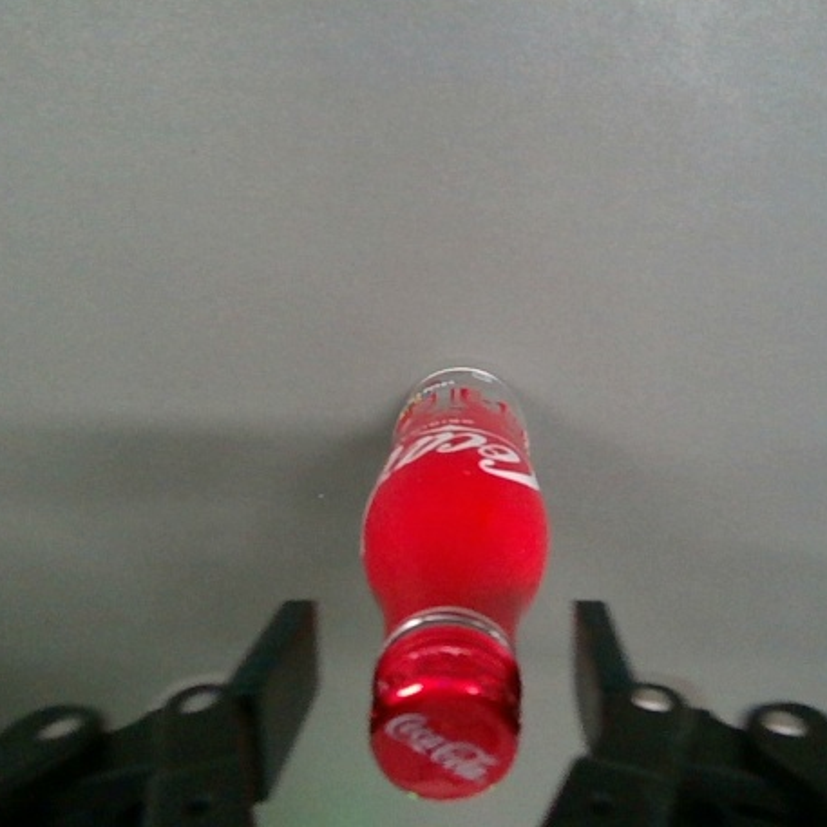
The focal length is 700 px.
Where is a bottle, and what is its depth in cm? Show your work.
Position in the image: (456, 518)
Edge pixels: (370, 583), (538, 583)
Size in the image = 538 - 370 = 168 px
True size ~ 4.1 cm
Depth = focal length * true size / size in the image = 700 * 4.1 / 168 = 17.1 cm
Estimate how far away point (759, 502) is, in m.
0.313
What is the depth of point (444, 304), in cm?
28.5
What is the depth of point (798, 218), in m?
0.281
